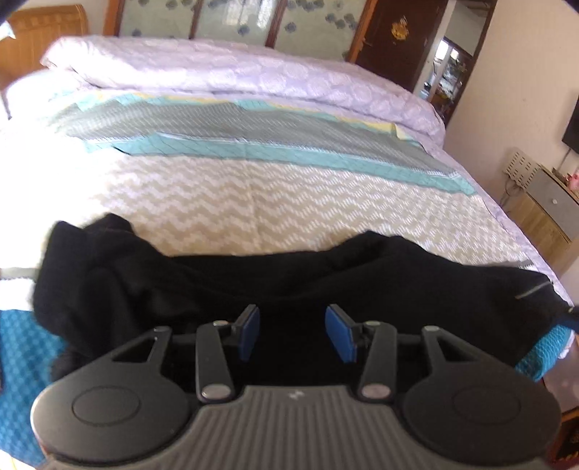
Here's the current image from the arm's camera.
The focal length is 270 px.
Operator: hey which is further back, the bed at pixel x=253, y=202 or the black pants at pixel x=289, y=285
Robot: The bed is further.
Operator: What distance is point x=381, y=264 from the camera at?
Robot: About 0.296 m from the camera.
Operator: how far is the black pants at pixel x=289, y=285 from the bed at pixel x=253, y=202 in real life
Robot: Somewhere around 0.168 m.
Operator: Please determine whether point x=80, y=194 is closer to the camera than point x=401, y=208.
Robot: yes
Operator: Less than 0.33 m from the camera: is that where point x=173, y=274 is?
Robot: yes
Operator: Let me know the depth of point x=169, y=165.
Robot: Estimated at 0.401 m.
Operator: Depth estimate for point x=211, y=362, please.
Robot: 0.071 m or so.
